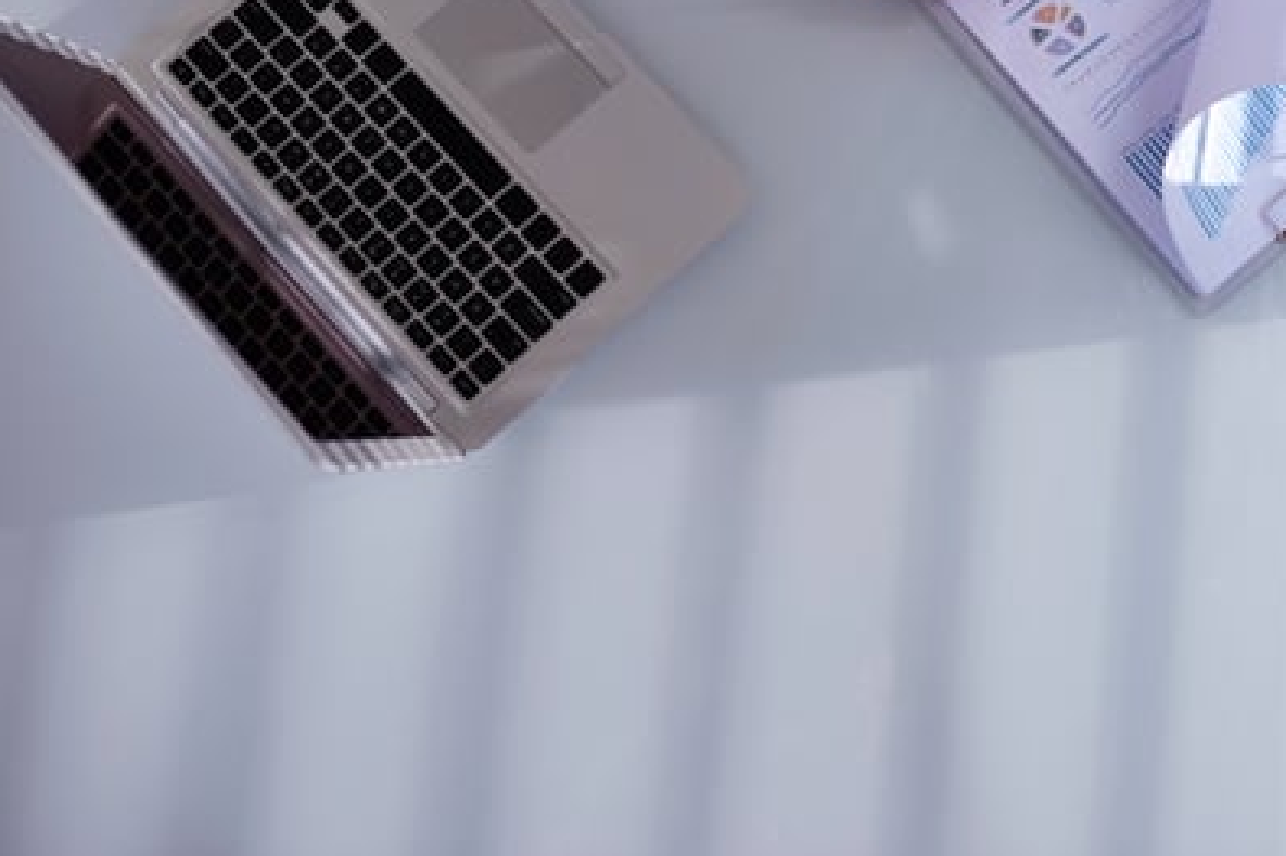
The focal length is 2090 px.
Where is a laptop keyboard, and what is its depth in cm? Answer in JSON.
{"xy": [385, 177], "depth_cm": 119.7}
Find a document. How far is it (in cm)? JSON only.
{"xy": [1202, 8], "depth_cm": 124.7}
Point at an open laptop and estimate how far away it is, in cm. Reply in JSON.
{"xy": [379, 161], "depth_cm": 119.9}
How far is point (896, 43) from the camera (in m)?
1.255
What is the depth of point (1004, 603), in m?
1.225
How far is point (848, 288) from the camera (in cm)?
123.7
